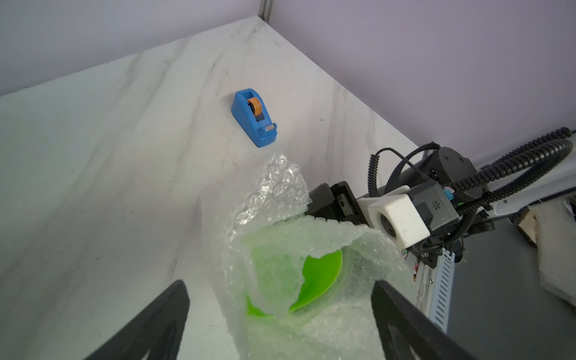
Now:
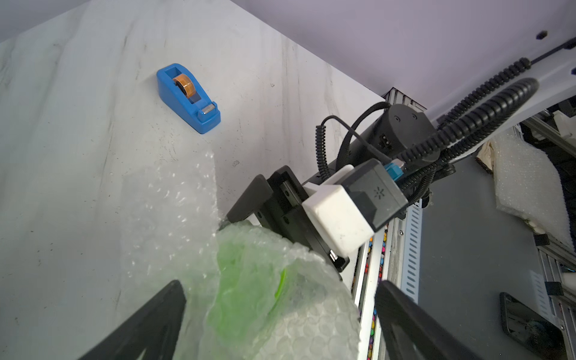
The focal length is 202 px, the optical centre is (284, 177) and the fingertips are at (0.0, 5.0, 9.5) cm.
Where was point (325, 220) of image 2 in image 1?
[392, 217]
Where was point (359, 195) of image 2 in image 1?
[420, 204]
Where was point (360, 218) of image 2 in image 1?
[420, 221]
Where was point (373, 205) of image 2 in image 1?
[430, 213]
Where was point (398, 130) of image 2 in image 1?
[447, 166]
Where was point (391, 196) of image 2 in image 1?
[445, 210]
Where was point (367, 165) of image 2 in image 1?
[426, 184]
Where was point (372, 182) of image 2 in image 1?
[431, 196]
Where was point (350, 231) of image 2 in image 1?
[412, 228]
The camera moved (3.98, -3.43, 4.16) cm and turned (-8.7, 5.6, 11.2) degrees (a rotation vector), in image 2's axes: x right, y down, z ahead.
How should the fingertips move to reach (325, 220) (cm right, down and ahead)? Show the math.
Same point in image 1: (392, 217)
Lens distortion: small
With the camera's turn undone = (392, 217) rotated by (8.7, -5.6, -11.2) degrees = (369, 166)
Shift in y = 166 - 220 = -54 px
Pixels from centre = 166 - 177 = -11 px
Depth = (focal length × move down - pixels from centre × move ahead) / shift = (202 × (-3.43) - (-11) × 4.16) / (-54) = (-692.86 - (-45.76)) / (-54) = -647.1 / (-54) = 12.0 cm
Right of the camera ≈ 2.4 cm
Down from the camera ≈ 2.4 cm
Offset = (right, down, depth) - fingertips = (2.4, 2.4, 12.0) - (0.0, 5.0, 9.5) = (2.4, -2.6, 2.5) cm
Would closing now pinch that exact spot? no
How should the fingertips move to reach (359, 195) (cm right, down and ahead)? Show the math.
Same point in image 1: (420, 204)
Lens distortion: small
With the camera's turn undone = (420, 204) rotated by (8.7, -5.6, -11.2) degrees = (393, 149)
Shift in y = 149 - 195 = -46 px
Pixels from centre = 149 - 177 = -28 px
Depth = (focal length × move down - pixels from centre × move ahead) / shift = (202 × (-3.43) - (-28) × 4.16) / (-46) = (-692.86 - (-116.48)) / (-46) = -576.38 / (-46) = 12.5 cm
Right of the camera = (x - centre x) × depth / focal length = (359 - 284) × 12.5 / 202 = 4.6 cm
Down from the camera = (y - centre y) × depth / focal length = (195 - 177) × 12.5 / 202 = 1.1 cm
Offset = (right, down, depth) - fingertips = (4.6, 1.1, 12.5) - (0.0, 5.0, 9.5) = (4.6, -3.9, 3.0) cm
Would closing now pinch that exact spot? no
